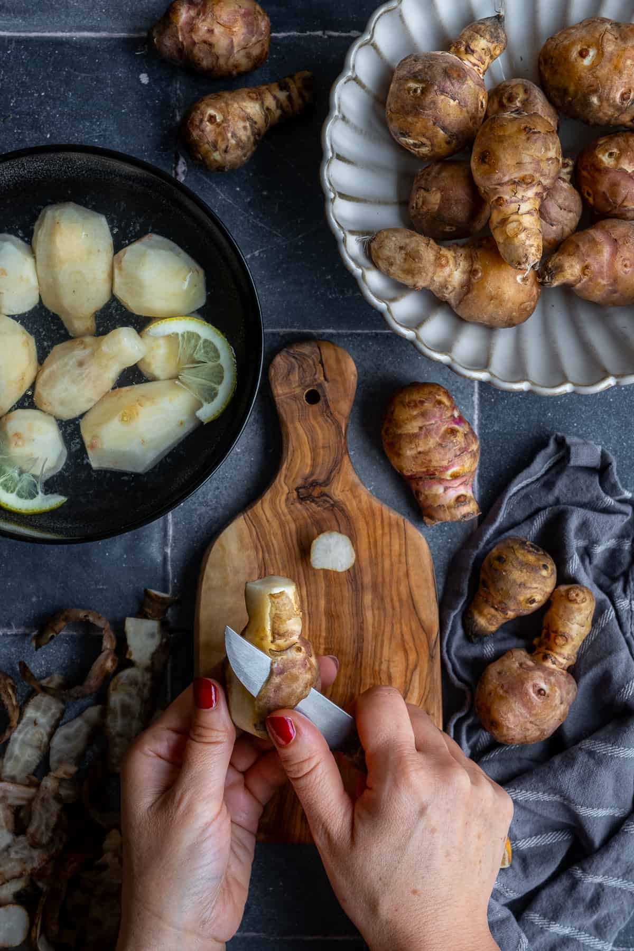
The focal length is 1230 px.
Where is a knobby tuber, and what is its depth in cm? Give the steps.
Location: (459, 276)
Edges: (370, 242), (535, 306)
Span in the image = √((535 − 370)² + (306 − 242)²) = 177 px
Actual span ≈ 8.5 cm
Distance from the camera = focal length × actual span ÷ span in the image = 1230 × 8.5 ÷ 177 = 59.1 cm
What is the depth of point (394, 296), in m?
0.604
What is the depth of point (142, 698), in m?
0.646
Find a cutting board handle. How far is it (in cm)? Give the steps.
Location: (313, 413)
Edges: (313, 341), (313, 494)
Span in the image = 494 − 341 = 153 px
Actual span ≈ 8.1 cm
Distance from the camera = focal length × actual span ÷ span in the image = 1230 × 8.1 ÷ 153 = 65.1 cm
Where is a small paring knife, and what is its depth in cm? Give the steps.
Location: (310, 705)
Edges: (224, 640), (365, 765)
Span in the image = √((365 − 224)² + (765 − 640)²) = 188 px
Actual span ≈ 8.9 cm
Distance from the camera = focal length × actual span ÷ span in the image = 1230 × 8.9 ÷ 188 = 58.2 cm
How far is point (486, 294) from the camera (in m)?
0.592
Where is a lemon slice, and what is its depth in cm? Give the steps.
Location: (196, 361)
Edges: (165, 319), (227, 405)
Span in the image = √((227 − 165)² + (405 − 319)²) = 106 px
Actual span ≈ 5.3 cm
Distance from the camera = focal length × actual span ÷ span in the image = 1230 × 5.3 ÷ 106 = 61.5 cm
